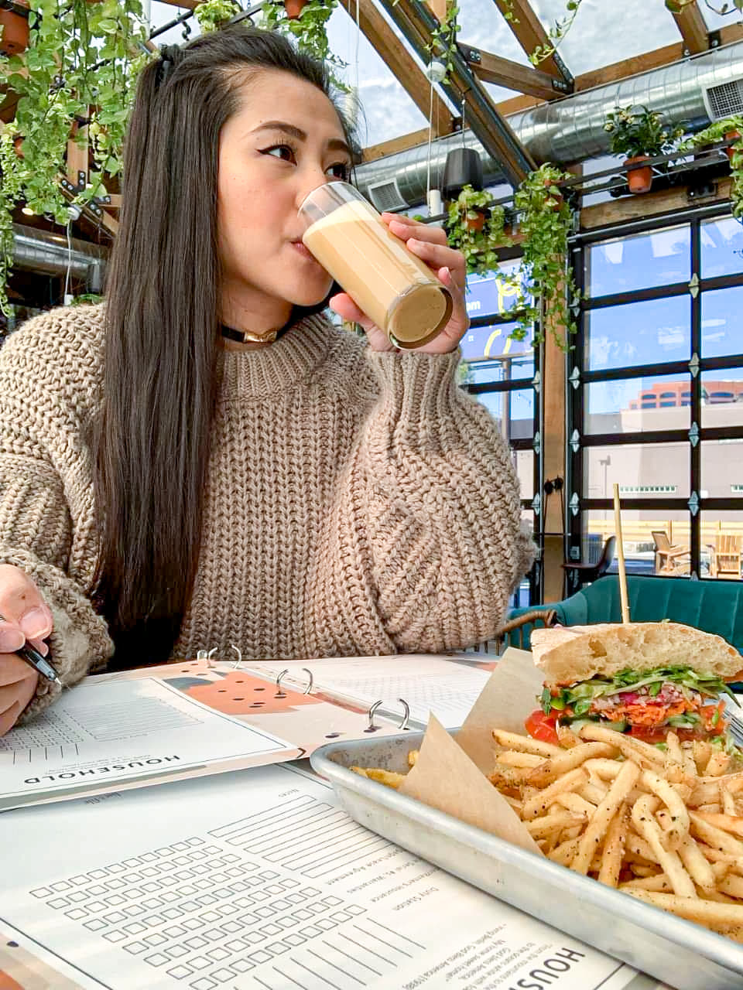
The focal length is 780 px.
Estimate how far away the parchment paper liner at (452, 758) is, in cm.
45.2
